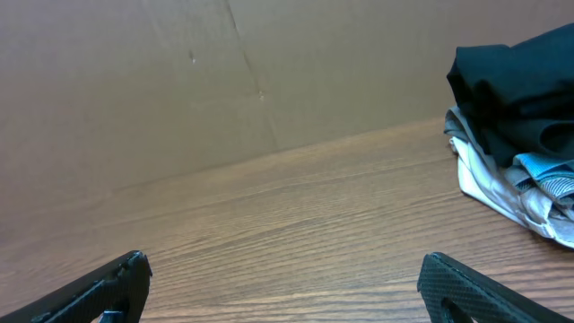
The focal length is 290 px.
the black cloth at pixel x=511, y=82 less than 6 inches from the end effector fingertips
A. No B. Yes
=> A
